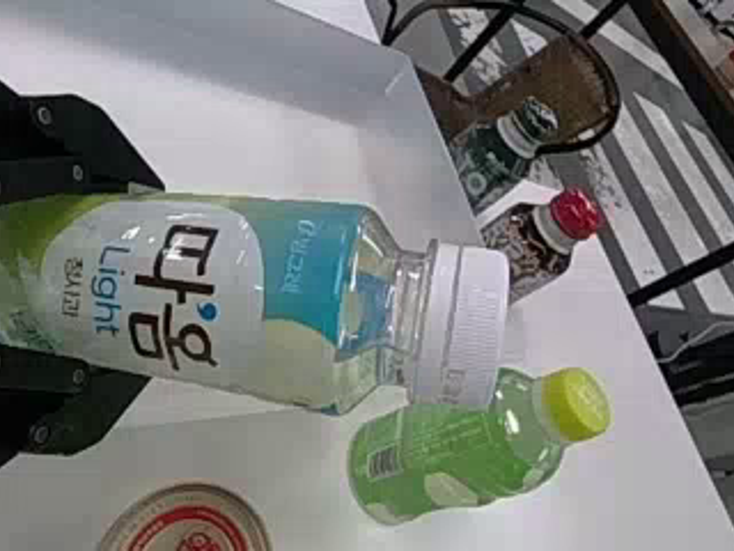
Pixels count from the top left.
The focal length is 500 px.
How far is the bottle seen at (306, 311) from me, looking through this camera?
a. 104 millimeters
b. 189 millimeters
a.
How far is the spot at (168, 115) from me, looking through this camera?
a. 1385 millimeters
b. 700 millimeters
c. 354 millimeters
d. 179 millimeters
c.
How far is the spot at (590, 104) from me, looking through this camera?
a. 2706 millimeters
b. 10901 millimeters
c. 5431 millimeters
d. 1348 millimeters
d.
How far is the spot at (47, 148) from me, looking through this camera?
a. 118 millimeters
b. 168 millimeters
a.
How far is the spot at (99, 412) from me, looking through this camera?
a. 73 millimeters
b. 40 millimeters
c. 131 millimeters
c.
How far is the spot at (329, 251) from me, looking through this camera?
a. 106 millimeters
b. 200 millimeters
a.
